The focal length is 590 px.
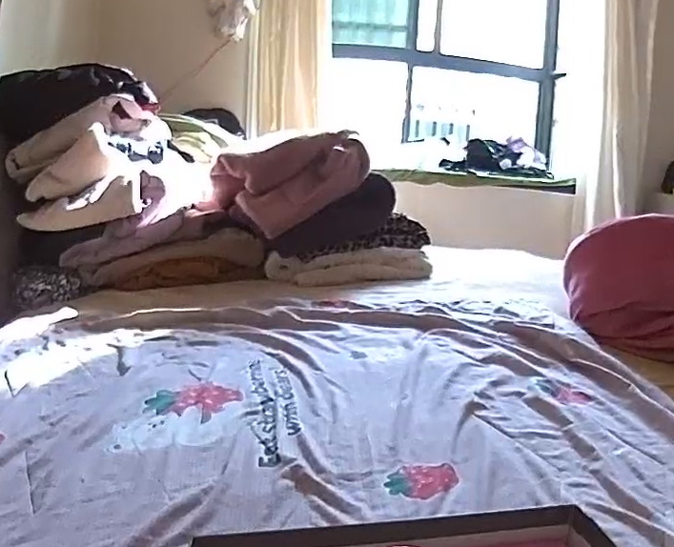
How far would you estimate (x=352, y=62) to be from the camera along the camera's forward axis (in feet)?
11.415

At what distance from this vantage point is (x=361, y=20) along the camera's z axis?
345.3 centimetres

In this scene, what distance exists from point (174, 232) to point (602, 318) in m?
0.933

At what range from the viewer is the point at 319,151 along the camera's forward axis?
1334mm

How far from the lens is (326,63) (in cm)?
267.2

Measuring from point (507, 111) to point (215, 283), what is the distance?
2.888 metres

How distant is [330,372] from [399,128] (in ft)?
9.989

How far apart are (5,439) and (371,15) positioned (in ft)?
11.276

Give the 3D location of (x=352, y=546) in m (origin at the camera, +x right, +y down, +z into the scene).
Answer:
(0.009, 0.197, 0.396)

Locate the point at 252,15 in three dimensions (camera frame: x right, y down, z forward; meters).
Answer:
(-0.424, -1.256, 2.620)

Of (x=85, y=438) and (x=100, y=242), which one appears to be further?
(x=100, y=242)

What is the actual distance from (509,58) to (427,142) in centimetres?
92.1

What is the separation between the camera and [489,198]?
302.9cm

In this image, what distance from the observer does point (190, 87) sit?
106.44 inches

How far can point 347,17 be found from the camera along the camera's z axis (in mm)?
3436

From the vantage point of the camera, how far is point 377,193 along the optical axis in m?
1.354

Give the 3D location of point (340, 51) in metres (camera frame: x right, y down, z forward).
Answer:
(-0.011, -1.379, 3.457)

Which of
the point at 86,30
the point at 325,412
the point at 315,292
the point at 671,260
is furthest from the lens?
the point at 86,30

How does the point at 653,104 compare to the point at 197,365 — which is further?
the point at 653,104

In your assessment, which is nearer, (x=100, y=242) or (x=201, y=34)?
(x=100, y=242)

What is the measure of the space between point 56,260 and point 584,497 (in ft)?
4.113

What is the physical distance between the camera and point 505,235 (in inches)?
120.80

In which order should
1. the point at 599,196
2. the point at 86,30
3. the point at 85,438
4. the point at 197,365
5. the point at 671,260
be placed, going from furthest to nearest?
the point at 599,196 > the point at 86,30 > the point at 671,260 > the point at 197,365 > the point at 85,438
